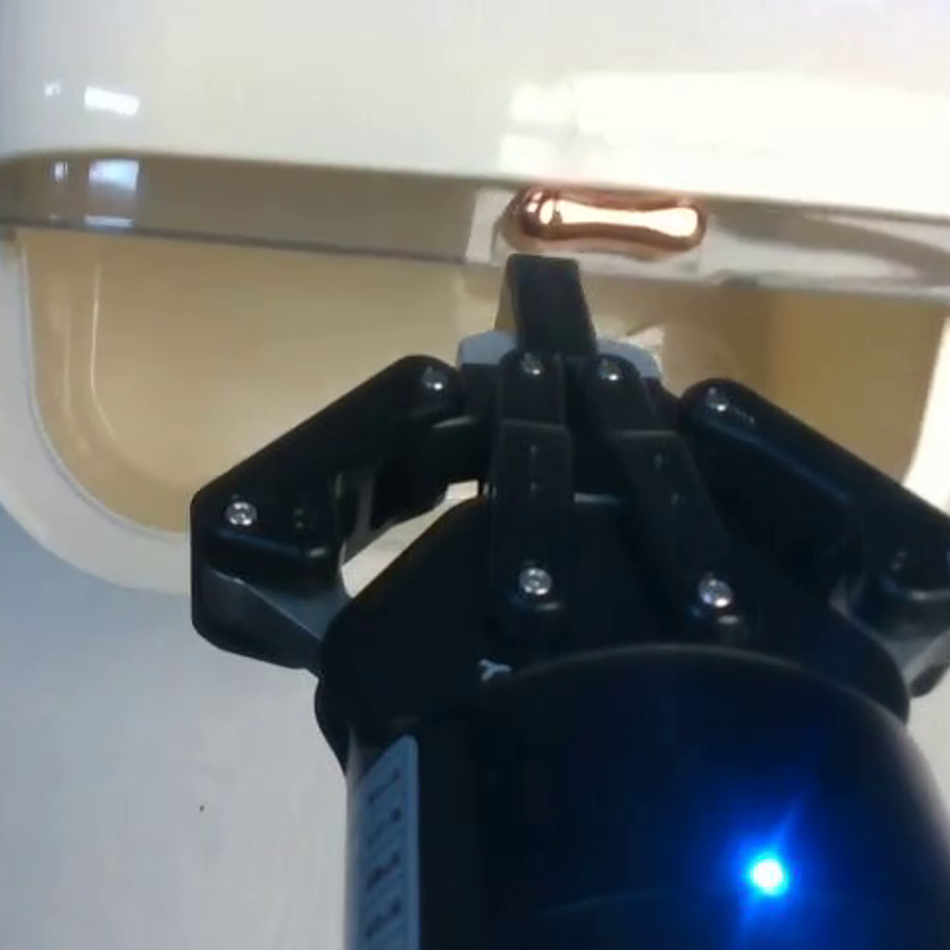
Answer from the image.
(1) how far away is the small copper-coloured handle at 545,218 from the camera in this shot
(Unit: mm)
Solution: 275 mm, roughly.
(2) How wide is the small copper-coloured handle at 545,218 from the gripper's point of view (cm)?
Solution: Maybe 1.3 cm.
